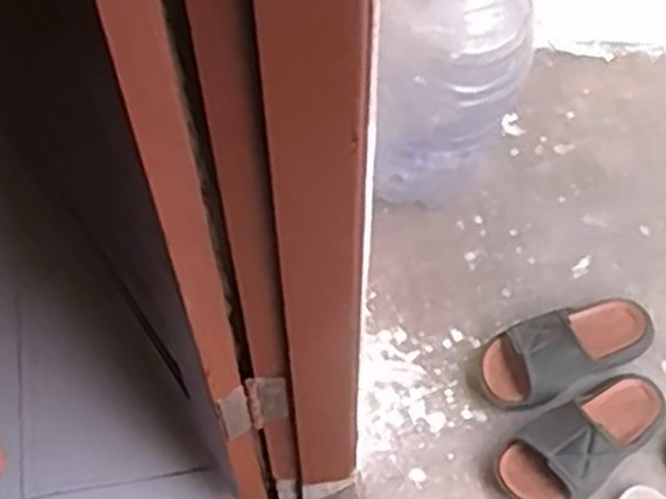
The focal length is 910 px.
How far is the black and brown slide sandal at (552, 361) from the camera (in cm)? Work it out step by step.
Endpoints: (476, 388), (648, 311)
Actual size: about 25.8 cm
Size in the image = sqrt((648 - 476)^2 + (388 - 311)^2) = 188 px
Depth = focal length * actual size / size in the image = 910 * 25.8 / 188 = 124.9 cm
